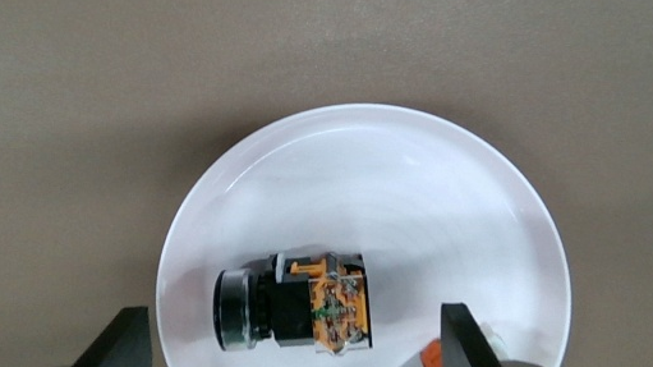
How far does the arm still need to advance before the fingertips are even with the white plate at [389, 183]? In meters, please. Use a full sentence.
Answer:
Along the gripper's pointing direction, the white plate at [389, 183] lies ahead of the fingertips by 0.065 meters.
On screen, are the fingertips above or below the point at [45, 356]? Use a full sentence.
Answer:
The fingertips appear above the point at [45, 356] in the image.
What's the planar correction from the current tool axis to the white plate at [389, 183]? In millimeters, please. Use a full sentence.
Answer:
The alignment correction needed for the white plate at [389, 183] in gripper coordinates is 39 millimeters to the right and 30 millimeters up.
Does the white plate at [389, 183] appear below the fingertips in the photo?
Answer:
No.
